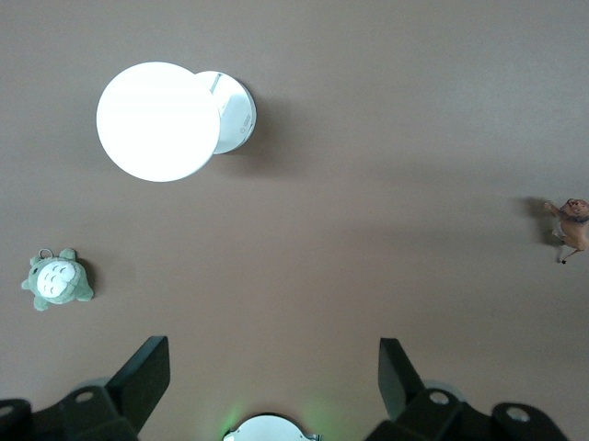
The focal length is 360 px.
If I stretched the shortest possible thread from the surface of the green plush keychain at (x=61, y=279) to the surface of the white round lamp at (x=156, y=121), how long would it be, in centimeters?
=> 30.1cm
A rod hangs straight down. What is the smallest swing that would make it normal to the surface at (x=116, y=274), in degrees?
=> 0°
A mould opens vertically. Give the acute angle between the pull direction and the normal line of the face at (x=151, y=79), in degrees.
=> 18°
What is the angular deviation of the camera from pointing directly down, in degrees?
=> 16°
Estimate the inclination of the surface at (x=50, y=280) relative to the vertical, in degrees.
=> 58°
